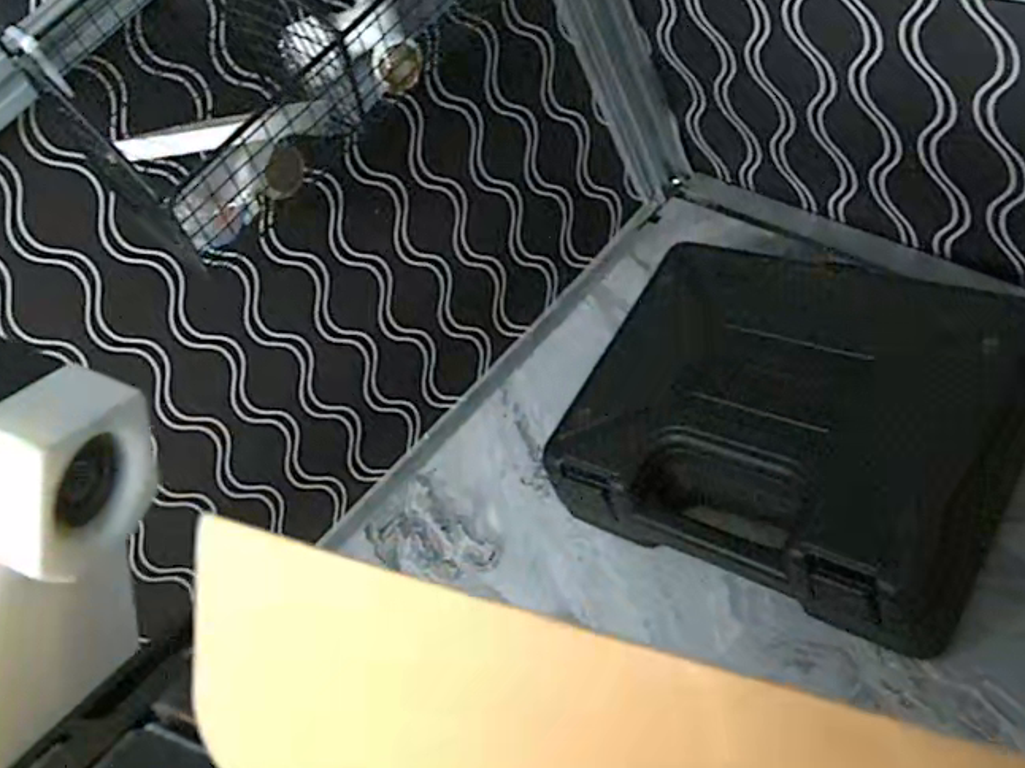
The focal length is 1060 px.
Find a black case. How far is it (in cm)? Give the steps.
Location: (792, 445)
Edge pixels: (736, 573), (868, 265)
Size in the image = √((868 - 736)² + (573 - 265)²) = 335 px
True size ≈ 19.2 cm
Depth = focal length × true size / size in the image = 1060 × 19.2 / 335 = 60.8 cm
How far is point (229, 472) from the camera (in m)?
0.783
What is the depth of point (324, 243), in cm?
77.3
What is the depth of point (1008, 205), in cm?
64.8
